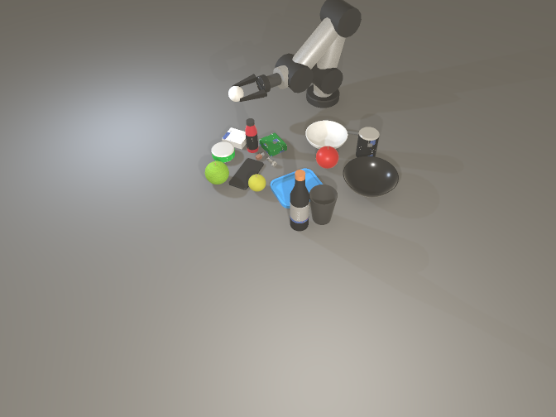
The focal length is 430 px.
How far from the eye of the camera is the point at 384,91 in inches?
73.21

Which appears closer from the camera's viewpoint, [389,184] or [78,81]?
[389,184]

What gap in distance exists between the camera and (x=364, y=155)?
5.062 ft

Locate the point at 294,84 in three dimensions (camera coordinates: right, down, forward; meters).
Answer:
(0.067, -0.475, 1.637)

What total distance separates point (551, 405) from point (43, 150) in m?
1.817

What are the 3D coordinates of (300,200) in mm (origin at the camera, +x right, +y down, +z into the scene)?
(68, -23, 1259)

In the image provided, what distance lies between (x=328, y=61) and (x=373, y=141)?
40.8 cm

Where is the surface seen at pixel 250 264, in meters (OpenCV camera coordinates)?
(-0.082, 0.169, 1.291)

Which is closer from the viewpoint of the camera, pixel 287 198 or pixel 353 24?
pixel 287 198

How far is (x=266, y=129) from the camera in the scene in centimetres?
170.6

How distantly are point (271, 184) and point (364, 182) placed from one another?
0.327 metres

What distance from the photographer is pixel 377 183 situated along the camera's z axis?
1492 millimetres

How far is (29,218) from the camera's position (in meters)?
1.435

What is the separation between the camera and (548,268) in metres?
1.249

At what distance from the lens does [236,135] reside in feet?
5.395

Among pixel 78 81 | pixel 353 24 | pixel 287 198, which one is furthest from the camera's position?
pixel 78 81

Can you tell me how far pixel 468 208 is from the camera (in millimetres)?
1411

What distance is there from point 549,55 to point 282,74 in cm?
139.3

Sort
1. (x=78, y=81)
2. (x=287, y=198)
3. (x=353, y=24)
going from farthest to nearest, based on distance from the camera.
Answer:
(x=78, y=81), (x=353, y=24), (x=287, y=198)

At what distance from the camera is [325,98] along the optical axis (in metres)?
1.777

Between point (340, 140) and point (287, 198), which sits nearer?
point (287, 198)

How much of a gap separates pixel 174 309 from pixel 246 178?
0.530 metres

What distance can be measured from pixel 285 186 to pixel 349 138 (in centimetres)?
36.0
